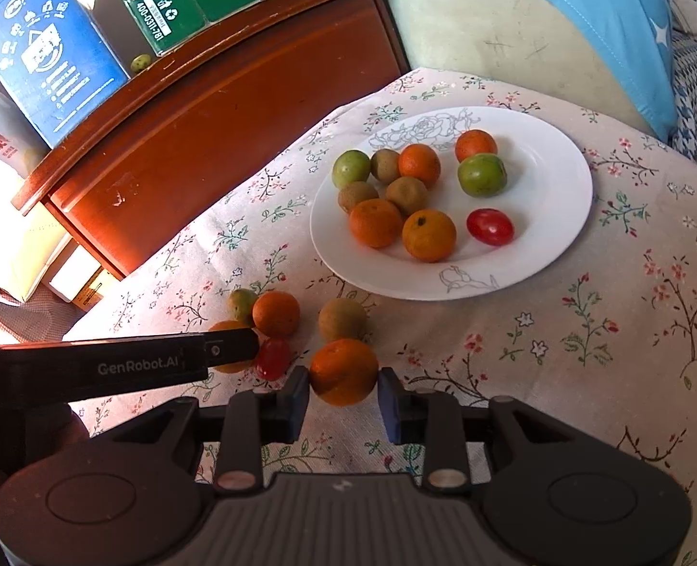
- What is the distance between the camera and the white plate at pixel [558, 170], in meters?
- Estimated at 0.203 meters.
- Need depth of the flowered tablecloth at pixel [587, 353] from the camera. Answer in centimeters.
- The camera is 14.4 centimeters from the flowered tablecloth at pixel [587, 353].
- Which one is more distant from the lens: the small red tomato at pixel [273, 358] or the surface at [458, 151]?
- The surface at [458, 151] lies farther out.
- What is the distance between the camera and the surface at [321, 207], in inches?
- Roughly 10.6 inches.
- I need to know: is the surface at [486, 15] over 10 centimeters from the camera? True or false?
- true
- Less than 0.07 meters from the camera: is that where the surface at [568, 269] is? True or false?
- false
